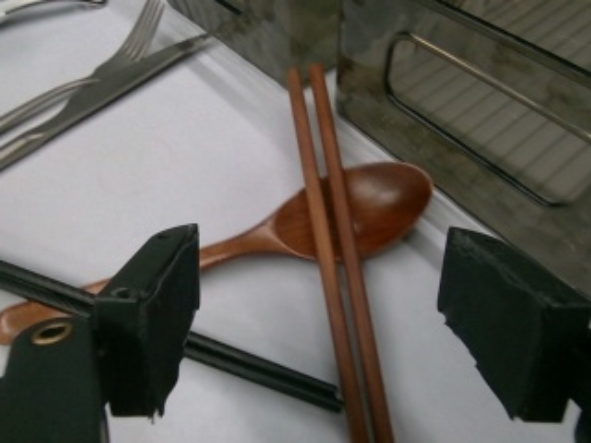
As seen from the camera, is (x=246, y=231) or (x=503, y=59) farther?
(x=246, y=231)

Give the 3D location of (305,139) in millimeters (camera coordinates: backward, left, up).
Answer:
(-180, -4, 37)

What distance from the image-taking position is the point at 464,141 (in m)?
0.153

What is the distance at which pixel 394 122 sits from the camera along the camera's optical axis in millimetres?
177

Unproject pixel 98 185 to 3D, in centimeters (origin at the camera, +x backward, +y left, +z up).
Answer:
(-19.9, 10.0, 1.8)

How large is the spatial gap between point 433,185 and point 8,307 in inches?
7.09

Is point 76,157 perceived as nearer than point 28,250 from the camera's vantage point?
No

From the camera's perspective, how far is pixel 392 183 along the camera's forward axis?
0.170m

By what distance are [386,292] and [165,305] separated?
0.344 feet

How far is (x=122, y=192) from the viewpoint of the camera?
0.195 m

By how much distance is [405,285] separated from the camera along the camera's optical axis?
0.160 meters

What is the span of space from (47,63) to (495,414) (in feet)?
1.037

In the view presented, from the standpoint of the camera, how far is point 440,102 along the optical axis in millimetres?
150

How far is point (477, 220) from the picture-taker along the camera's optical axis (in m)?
0.173

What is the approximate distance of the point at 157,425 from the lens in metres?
0.136

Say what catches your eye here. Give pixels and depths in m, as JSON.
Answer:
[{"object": "black chopsticks", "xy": [28, 277], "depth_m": 0.161}, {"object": "wooden spoon", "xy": [370, 198], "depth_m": 0.170}]

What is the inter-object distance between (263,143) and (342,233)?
0.073 m

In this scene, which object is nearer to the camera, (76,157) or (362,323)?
(362,323)
